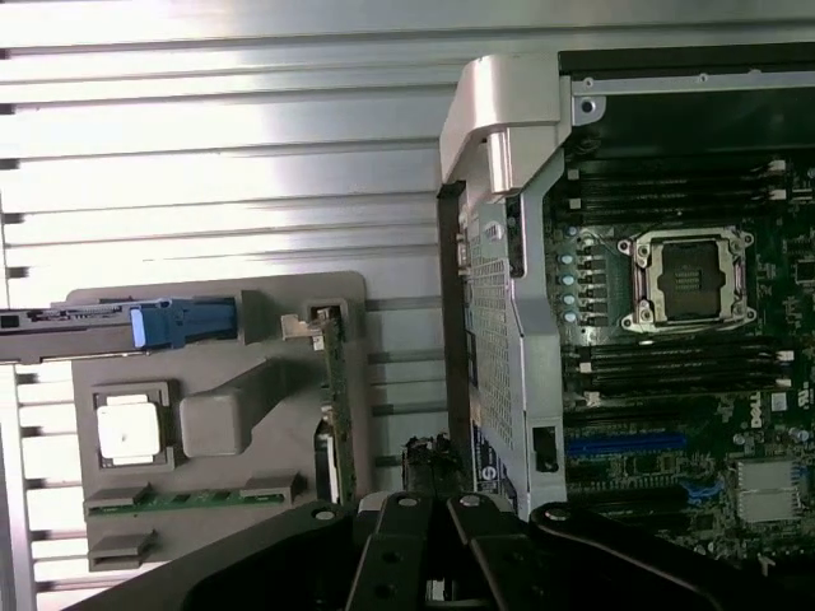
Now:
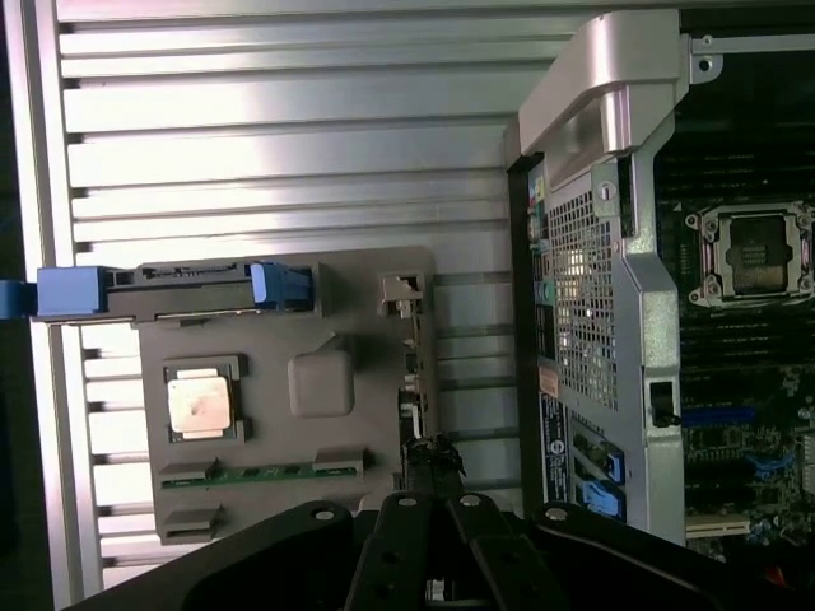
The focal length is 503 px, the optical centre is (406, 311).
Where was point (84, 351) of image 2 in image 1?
[18, 376]
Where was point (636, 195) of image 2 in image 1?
[524, 235]
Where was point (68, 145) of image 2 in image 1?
[2, 171]
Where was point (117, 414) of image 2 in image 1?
[52, 438]
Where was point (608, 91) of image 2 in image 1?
[492, 131]
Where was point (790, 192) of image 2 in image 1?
[723, 217]
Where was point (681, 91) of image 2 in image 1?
[564, 132]
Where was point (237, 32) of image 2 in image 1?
[171, 58]
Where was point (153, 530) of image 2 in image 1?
[85, 555]
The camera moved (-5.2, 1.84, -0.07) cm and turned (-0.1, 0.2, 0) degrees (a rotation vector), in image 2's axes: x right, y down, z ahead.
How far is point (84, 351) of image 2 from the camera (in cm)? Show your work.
In image 1: (18, 376)
Lens distortion: small
Without the rotation = (18, 376) rotated by (0.1, -0.2, 0) degrees = (15, 375)
Parallax in x = 15 − 84 = -69 px
Pixels from centre = 15 − 406 = -391 px
Depth = (focal length × move right − pixels from centre × move ahead) ÷ parallax = (503 × (-5.2) − (-391) × (-0.07)) ÷ (-69) = (-2615.6 − 27.37) ÷ (-69) = -2642.97 ÷ (-69) = 38.3 cm
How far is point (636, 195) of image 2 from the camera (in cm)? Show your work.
In image 1: (524, 235)
Lens distortion: small
Without the rotation = (524, 235) rotated by (0.1, -0.2, 0) degrees = (522, 234)
Parallax in x = 522 − 636 = -114 px
Pixels from centre = 522 − 406 = 116 px
Depth = (focal length × move right − pixels from centre × move ahead) ÷ parallax = (503 × (-5.2) − 116 × (-0.07)) ÷ (-114) = (-2615.6 − (-8.12)) ÷ (-114) = -2607.48 ÷ (-114) = 22.9 cm
